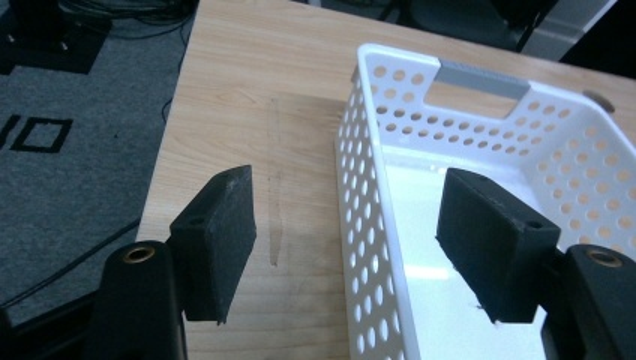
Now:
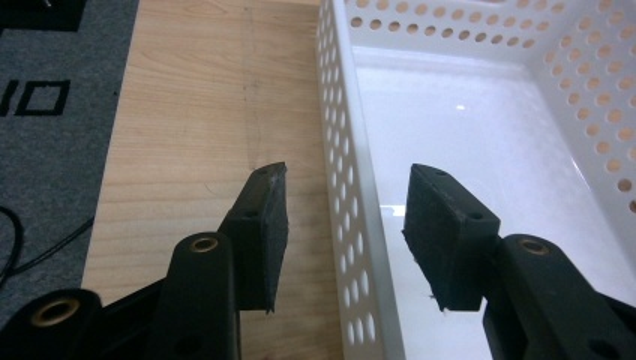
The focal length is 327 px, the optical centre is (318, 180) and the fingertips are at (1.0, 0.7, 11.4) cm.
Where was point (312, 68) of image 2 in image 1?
[331, 162]
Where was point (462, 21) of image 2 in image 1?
[467, 131]
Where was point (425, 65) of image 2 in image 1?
[431, 163]
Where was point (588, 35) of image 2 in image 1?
[577, 155]
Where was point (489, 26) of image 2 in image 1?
[490, 136]
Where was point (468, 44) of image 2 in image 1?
[471, 149]
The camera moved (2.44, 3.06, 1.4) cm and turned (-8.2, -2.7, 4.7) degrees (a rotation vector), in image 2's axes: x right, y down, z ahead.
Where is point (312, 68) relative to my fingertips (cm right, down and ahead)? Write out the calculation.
In image 1: (331, 162)
Lens distortion: small
With the camera's turn undone = (331, 162) rotated by (8.2, 2.7, -4.7) degrees = (343, 113)
Disparity in y = 113 - 68 = 45 px
Pixels from centre = 113 - 180 = -67 px
Depth = (focal length * move down - pixels from centre * move ahead) / disparity = (327 * 3.06 - (-67) * 1.4) / 45 = (1000.62 - (-93.8)) / 45 = 1094.42 / 45 = 24.3 cm
Right of the camera = (x - centre x) * depth / focal length = (312 - 318) * 24.3 / 327 = -0.4 cm
Down from the camera = (y - centre y) * depth / focal length = (68 - 180) * 24.3 / 327 = -8.3 cm
Offset = (right, down, depth) - fingertips = (-0.4, -8.3, 24.3) - (1.0, 0.7, 11.4) = (-1.4, -9.0, 12.9) cm
Would the fingertips close on that exact spot? no
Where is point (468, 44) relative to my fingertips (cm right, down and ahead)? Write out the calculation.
In image 1: (471, 149)
Lens distortion: small
With the camera's turn undone = (471, 149) rotated by (8.2, 2.7, -4.7) degrees = (490, 86)
Disparity in y = 86 - 44 = 42 px
Pixels from centre = 86 - 180 = -94 px
Depth = (focal length * move down - pixels from centre * move ahead) / disparity = (327 * 3.06 - (-94) * 1.4) / 42 = (1000.62 - (-131.6)) / 42 = 1132.22 / 42 = 27.0 cm
Right of the camera ≈ 12.5 cm
Down from the camera ≈ -11.3 cm
Offset = (right, down, depth) - fingertips = (12.5, -11.3, 27.0) - (1.0, 0.7, 11.4) = (11.5, -12.0, 15.6) cm
Would the fingertips close on that exact spot? no
